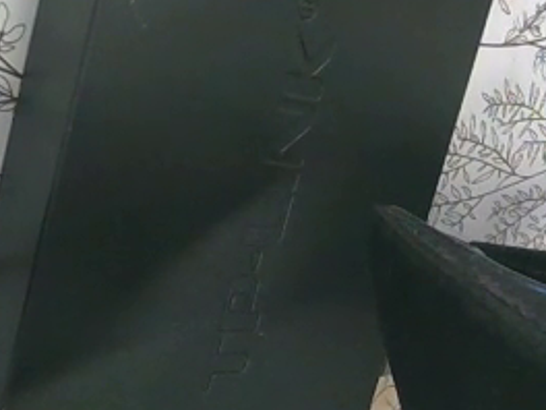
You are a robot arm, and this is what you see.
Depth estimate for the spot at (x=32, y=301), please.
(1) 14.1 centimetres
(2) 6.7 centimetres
1

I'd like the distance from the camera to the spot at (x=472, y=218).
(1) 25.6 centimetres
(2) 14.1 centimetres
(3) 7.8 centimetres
1

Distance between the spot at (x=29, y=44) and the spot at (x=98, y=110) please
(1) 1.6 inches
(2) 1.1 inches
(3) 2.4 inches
2

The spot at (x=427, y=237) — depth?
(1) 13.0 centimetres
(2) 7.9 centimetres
1

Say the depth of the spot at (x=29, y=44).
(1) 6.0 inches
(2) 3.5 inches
1

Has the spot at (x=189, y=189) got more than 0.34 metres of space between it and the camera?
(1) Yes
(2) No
2

